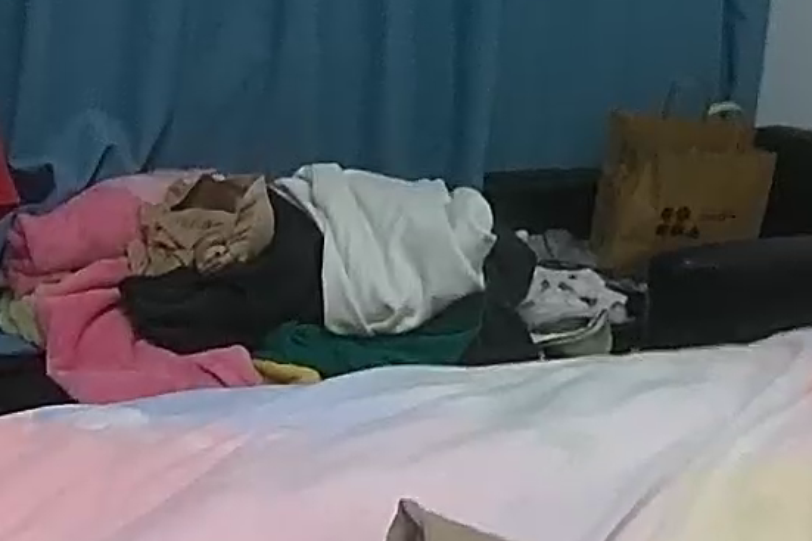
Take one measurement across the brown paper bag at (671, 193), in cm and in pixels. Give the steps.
Real size ≈ 32.0 cm
Edge pixels: (598, 190), (767, 198)
Apparent size = √((767 − 598)² + (198 − 190)²) = 169 px
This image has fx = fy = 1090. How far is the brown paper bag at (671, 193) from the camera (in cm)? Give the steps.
Depth = focal length × real size / apparent size = 1090 × 32.0 / 169 = 206.4 cm
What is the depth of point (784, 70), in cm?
218.1
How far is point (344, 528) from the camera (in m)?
0.663
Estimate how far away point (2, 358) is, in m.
1.423
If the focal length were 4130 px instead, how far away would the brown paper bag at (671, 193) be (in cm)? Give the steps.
Depth = focal length × real size / apparent size = 4130 × 32.0 / 169 = 782.0 cm
